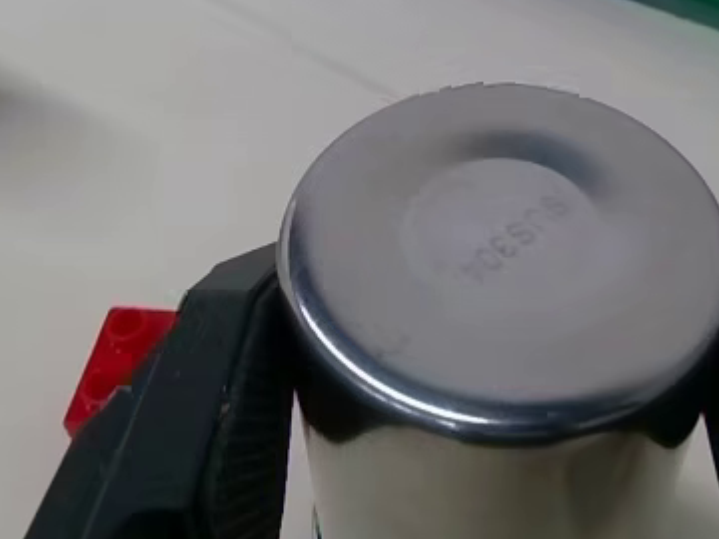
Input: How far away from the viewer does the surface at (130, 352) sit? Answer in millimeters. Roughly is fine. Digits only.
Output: 177
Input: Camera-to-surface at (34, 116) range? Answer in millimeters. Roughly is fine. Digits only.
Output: 276
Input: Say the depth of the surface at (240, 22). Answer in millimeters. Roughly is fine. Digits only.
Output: 312
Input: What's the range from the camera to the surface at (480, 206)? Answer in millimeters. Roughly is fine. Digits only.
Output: 87
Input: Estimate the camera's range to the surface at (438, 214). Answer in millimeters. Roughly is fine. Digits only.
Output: 86
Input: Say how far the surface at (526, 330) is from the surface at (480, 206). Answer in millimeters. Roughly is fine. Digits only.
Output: 18
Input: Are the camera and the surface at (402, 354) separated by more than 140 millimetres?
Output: no
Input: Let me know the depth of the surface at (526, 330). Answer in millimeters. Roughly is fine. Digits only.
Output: 75
